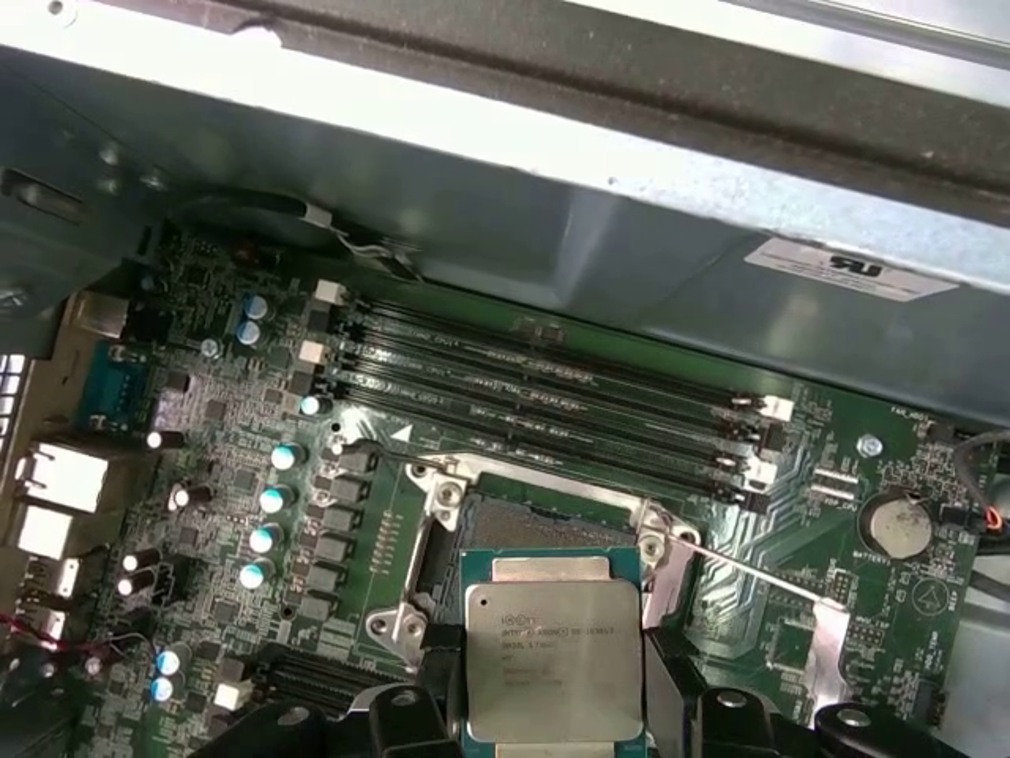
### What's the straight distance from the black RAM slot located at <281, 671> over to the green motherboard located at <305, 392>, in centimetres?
9.6 centimeters

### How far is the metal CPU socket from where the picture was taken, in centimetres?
14.9 centimeters

